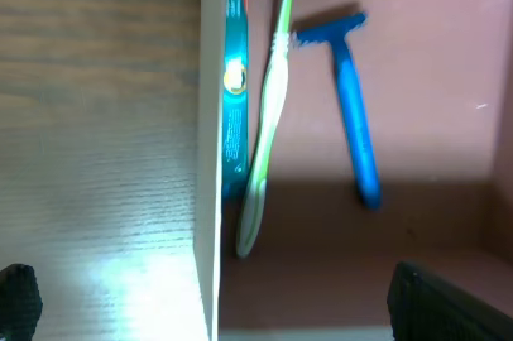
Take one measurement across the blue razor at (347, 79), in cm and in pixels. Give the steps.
Actual size ≈ 10.2 cm
Edges: (329, 23), (380, 182)
Size in pixels = sqrt((380 - 329)^2 + (182 - 23)^2) = 167 px
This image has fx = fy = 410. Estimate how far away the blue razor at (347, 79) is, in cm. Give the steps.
Distance = focal length * actual size / size in pixels = 410 * 10.2 / 167 = 25.0 cm
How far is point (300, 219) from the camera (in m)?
0.25
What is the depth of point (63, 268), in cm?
24.4
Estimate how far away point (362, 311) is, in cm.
19.4
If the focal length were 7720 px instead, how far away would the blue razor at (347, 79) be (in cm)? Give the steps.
Distance = focal length * actual size / size in pixels = 7720 * 10.2 / 167 = 471.5 cm
